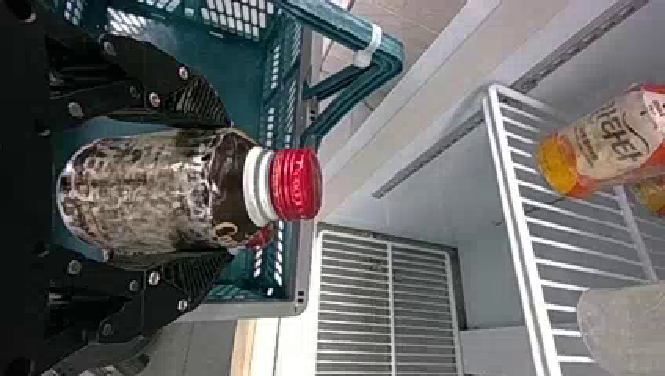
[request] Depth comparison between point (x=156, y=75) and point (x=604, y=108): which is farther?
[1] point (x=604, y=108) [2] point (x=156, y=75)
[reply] [1] point (x=604, y=108)
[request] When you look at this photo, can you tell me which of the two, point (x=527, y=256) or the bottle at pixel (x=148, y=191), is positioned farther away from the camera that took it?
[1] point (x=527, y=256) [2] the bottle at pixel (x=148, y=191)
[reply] [1] point (x=527, y=256)
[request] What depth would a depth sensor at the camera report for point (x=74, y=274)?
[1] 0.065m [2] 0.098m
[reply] [2] 0.098m
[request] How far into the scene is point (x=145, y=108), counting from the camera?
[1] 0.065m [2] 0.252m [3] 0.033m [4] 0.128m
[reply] [4] 0.128m
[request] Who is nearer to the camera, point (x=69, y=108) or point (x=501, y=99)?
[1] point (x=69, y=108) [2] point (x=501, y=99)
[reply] [1] point (x=69, y=108)
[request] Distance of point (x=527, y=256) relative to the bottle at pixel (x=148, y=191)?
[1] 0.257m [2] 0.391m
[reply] [1] 0.257m
